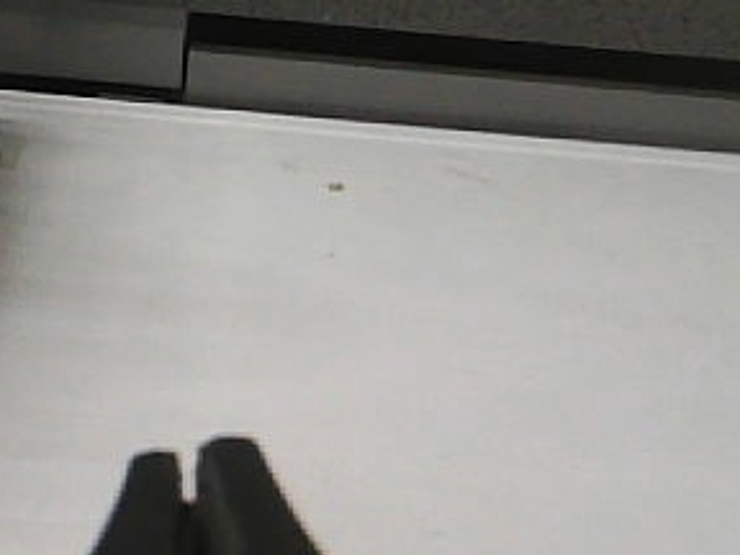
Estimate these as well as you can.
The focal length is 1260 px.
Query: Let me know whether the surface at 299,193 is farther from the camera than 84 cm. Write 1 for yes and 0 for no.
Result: 0
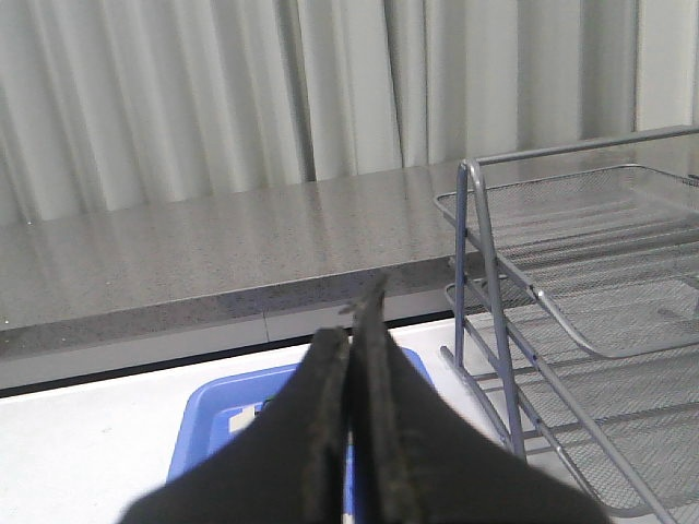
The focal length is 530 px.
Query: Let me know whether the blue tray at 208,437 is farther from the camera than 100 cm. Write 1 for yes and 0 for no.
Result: 0
